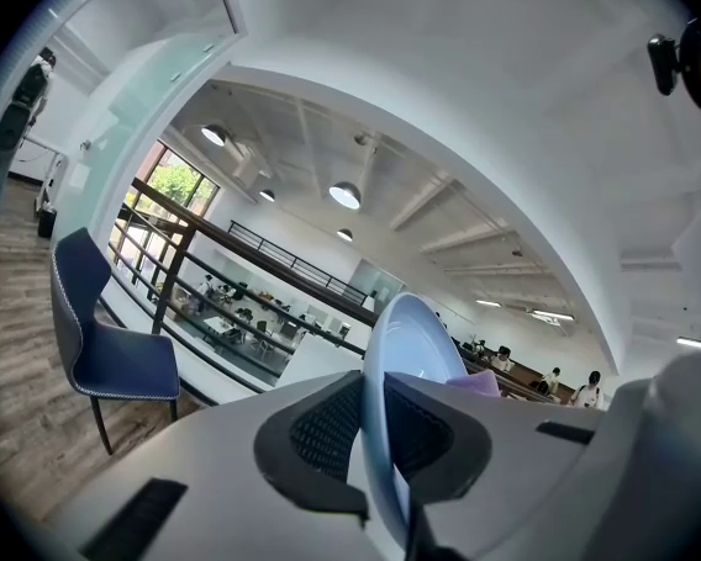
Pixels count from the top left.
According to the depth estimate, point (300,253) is 660 cm from the camera.
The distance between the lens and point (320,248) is 665 cm.
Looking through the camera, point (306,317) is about 724 cm away.
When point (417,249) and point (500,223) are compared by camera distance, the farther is point (417,249).
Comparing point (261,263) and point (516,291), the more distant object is point (516,291).
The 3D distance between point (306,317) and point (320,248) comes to 276 cm.
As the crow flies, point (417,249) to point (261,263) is 622 cm.
